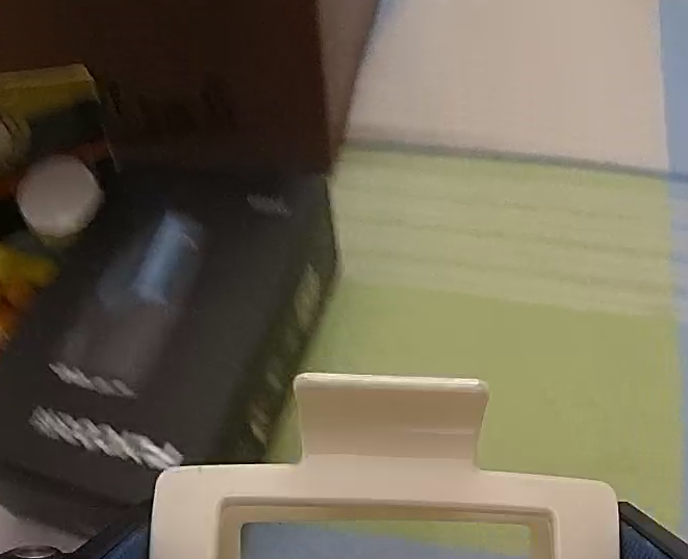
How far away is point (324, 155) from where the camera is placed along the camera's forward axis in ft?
1.029

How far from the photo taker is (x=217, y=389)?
0.208 metres

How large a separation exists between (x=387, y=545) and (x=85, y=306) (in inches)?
4.58

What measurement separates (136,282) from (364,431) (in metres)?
0.131

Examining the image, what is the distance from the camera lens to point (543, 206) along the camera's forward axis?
304 millimetres

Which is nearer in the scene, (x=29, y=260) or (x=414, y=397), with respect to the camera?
(x=414, y=397)

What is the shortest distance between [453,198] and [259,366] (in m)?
0.126

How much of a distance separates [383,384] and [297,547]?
117mm

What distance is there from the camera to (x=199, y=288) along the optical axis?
23.2cm

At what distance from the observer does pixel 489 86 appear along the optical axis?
0.356 metres

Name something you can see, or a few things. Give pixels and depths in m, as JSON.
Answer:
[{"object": "brown box", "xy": [55, 22], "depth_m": 0.277}]

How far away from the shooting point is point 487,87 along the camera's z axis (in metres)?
0.356

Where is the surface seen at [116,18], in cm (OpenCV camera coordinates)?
(-8.6, -9.8, 27.3)

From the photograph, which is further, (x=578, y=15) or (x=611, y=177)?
(x=578, y=15)

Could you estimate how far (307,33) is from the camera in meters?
0.268

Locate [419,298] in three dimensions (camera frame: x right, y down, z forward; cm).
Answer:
(2.7, 0.7, 28.0)

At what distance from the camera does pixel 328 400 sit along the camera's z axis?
124 mm

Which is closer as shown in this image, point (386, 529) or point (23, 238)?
point (386, 529)
